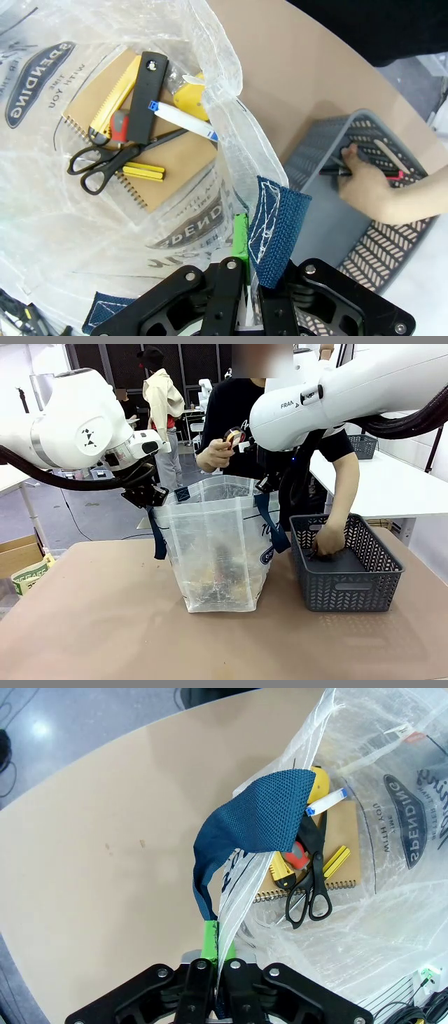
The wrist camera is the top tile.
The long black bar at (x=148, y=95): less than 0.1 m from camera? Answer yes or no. No.
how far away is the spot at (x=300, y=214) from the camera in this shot Approximately 0.097 m.
